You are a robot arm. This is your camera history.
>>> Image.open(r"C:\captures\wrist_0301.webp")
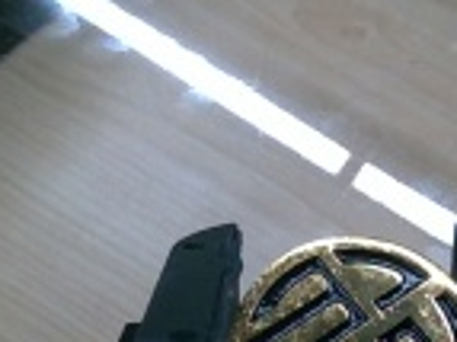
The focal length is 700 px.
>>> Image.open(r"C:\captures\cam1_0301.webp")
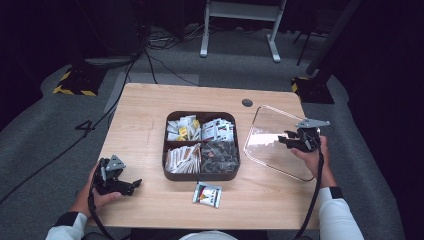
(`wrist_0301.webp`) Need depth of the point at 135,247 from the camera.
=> 20.5 centimetres
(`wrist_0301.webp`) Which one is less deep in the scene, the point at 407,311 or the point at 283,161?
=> the point at 407,311
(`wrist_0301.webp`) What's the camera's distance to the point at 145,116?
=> 23.4 centimetres
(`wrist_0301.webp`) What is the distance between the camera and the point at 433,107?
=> 23.3 centimetres
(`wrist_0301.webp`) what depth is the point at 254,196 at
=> 21.4 centimetres
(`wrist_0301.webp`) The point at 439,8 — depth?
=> 26.2 centimetres
